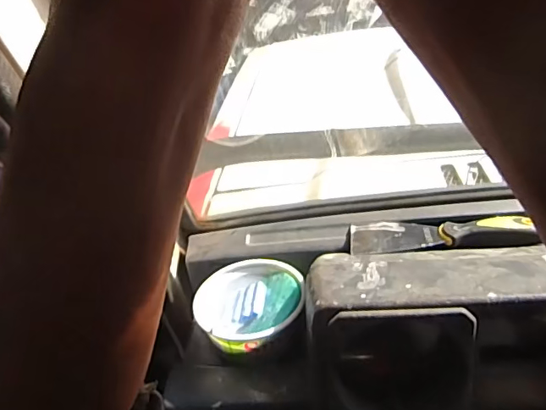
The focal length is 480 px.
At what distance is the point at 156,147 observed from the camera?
13.1 cm

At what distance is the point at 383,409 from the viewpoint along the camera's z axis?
0.42 metres

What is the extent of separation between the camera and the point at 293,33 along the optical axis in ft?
0.93

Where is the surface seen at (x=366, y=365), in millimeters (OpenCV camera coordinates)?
(88, 150, 448)

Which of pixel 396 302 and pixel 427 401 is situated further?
pixel 427 401

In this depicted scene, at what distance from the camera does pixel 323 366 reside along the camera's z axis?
400 millimetres

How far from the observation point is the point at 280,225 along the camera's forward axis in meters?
0.58

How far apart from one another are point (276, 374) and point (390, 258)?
0.16 m

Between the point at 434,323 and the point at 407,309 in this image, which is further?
the point at 434,323

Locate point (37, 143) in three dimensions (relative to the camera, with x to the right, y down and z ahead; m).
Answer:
(-0.059, -0.015, 0.125)

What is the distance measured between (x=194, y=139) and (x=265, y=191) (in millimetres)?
672

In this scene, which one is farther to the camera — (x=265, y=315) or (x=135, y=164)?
(x=265, y=315)

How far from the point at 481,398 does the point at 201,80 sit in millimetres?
389

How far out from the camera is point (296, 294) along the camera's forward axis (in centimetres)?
49.0

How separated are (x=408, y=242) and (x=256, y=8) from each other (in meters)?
0.32

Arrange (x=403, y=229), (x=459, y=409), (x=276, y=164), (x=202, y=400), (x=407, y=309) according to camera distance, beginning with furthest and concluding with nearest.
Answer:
(x=276, y=164)
(x=403, y=229)
(x=202, y=400)
(x=459, y=409)
(x=407, y=309)

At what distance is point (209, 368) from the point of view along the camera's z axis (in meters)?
0.50

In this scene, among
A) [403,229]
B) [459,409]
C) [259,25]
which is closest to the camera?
[259,25]

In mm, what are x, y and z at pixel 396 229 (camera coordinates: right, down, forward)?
(137, 28, 529)

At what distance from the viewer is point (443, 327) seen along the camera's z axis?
43.5cm

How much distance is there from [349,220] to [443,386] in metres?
0.21

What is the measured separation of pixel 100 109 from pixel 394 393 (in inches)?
15.57

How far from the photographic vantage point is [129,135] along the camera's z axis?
0.405 feet
